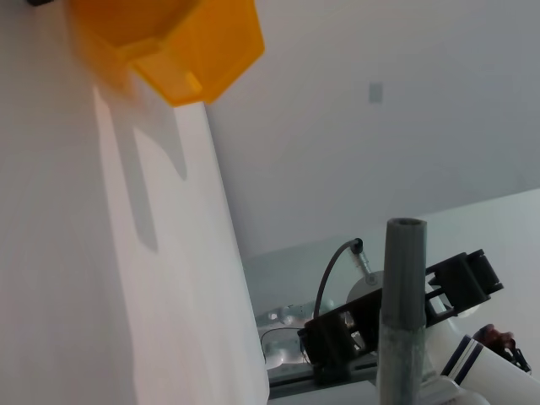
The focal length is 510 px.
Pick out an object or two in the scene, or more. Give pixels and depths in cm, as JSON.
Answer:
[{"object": "small grey rectangular plate", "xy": [375, 92], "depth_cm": 79.0}, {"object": "plain grey-white wall", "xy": [380, 126], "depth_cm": 78.9}]

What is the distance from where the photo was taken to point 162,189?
1.542ft

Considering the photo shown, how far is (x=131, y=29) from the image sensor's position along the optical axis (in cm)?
34.6

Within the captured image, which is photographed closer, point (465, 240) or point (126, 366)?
point (126, 366)

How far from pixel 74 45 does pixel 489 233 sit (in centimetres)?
206.0

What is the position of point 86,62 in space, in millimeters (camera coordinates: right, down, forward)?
(-125, -100, 365)

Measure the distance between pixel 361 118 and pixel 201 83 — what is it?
39.1 centimetres

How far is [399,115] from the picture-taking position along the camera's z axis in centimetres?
78.7

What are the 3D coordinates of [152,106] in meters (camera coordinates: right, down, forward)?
(-0.109, -0.096, 0.505)

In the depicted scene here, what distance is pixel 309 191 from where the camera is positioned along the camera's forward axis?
79.8 cm

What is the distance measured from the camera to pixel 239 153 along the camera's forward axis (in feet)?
2.64

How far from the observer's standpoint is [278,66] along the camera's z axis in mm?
803

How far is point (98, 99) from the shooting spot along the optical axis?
1.210 ft

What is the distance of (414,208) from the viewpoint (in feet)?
2.58

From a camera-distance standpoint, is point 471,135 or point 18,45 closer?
point 18,45

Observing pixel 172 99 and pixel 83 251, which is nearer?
pixel 83 251

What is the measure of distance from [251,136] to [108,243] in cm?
50.3

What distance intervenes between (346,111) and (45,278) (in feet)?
2.04
